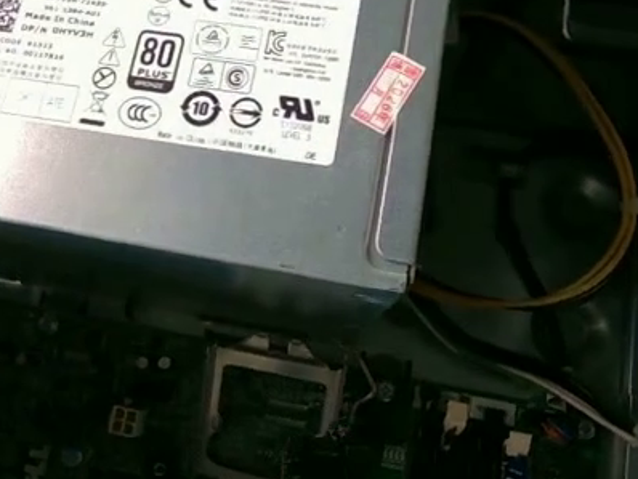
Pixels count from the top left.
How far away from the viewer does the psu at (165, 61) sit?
11.5 cm

